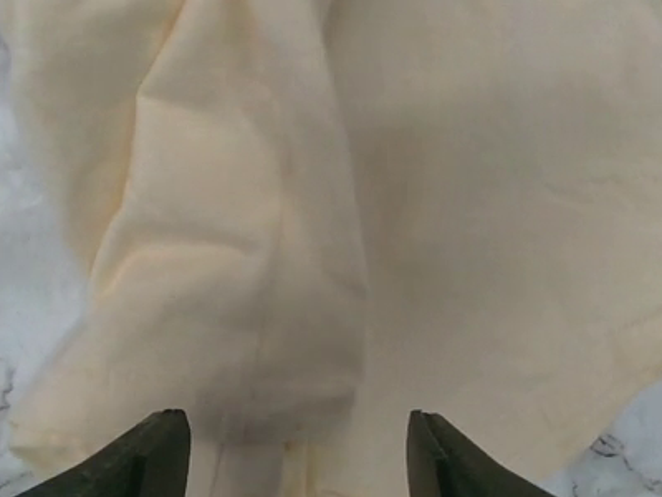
the cloth at (371, 181) horizontal side vs hand ... right
the cloth at (371, 181) distance along gripper axis ... 77 millimeters
